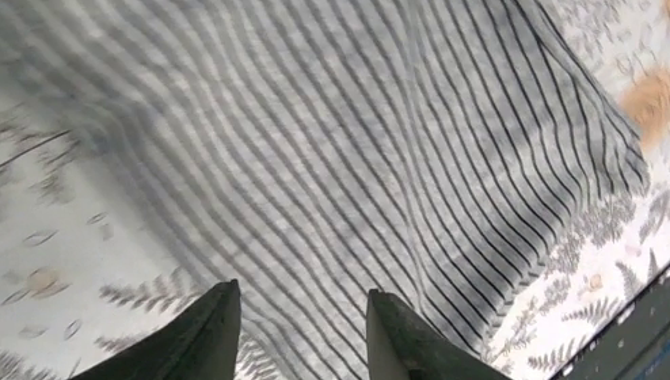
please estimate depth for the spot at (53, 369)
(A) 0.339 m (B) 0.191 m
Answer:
B
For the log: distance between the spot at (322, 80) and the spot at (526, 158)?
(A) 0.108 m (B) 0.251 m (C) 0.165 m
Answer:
A
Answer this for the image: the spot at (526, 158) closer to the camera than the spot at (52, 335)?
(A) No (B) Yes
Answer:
A
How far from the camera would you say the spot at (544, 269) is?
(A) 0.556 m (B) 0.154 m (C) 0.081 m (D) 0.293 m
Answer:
D
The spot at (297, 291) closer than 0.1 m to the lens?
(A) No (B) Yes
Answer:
A
